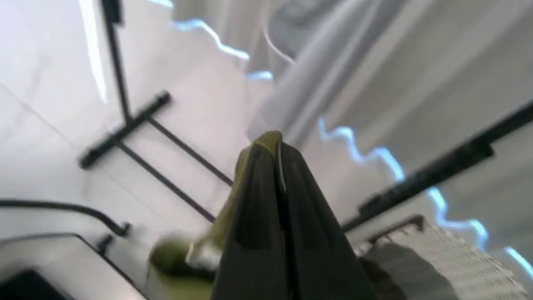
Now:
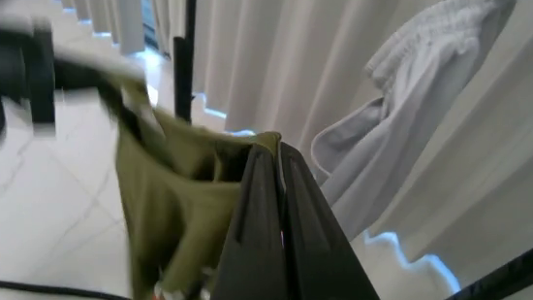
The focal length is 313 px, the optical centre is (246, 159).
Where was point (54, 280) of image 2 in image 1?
out of view
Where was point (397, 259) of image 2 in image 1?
[351, 153]
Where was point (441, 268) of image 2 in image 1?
[389, 159]
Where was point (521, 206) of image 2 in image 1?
[471, 95]
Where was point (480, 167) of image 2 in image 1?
[439, 56]
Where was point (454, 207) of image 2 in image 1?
[408, 99]
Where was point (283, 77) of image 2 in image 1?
out of view
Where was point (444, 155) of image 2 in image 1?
[405, 44]
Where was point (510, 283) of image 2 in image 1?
[455, 166]
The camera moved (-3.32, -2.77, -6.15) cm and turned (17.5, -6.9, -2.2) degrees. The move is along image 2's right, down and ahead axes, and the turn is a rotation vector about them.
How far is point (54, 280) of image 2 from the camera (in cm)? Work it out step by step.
In image 1: out of view, so can't triangulate
Estimated depth ≈ 97.9 cm
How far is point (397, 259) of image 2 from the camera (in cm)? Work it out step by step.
In image 1: (351, 153)
Lens distortion: small
With the camera's turn undone = (351, 153) rotated by (-17.5, 6.9, 2.2) degrees = (399, 259)
Disparity in x = 399 - 397 = 2 px, too small to triangulate
Estimated depth ≈ 122.9 cm
